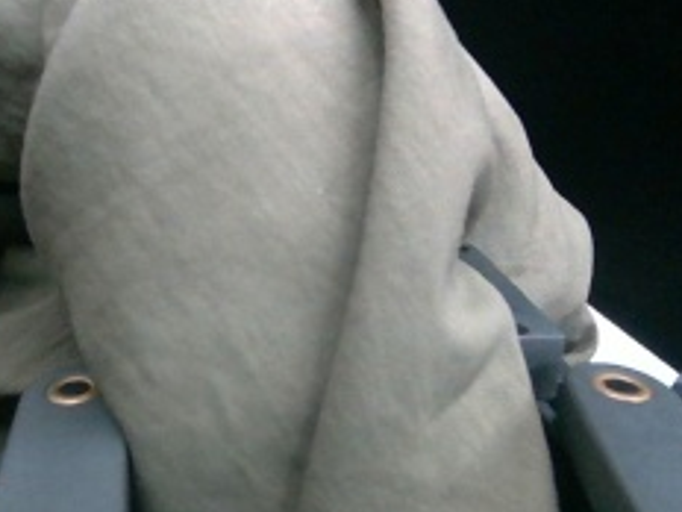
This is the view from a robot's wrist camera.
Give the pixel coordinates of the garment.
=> x=248, y=269
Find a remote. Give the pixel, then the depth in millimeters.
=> not in frame
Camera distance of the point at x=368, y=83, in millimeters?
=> ~71 mm
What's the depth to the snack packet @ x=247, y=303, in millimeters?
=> no snack packet in view
